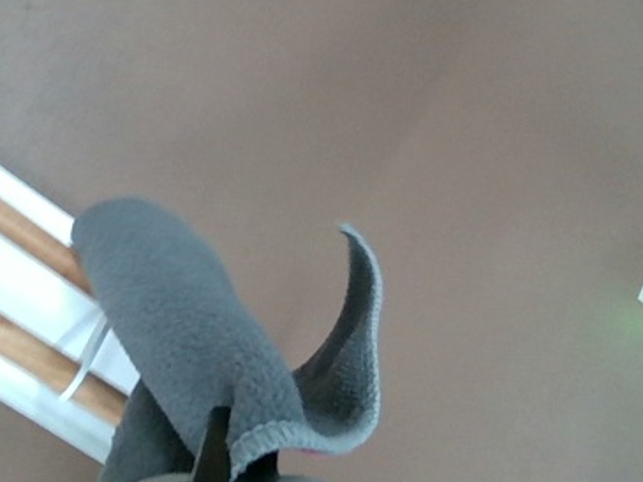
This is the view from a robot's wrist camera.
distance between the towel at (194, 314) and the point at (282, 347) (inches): 10.8
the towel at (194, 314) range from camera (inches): 7.6
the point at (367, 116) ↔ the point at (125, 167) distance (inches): 7.1
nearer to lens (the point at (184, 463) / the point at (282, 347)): point at (184, 463)
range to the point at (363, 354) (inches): 7.5
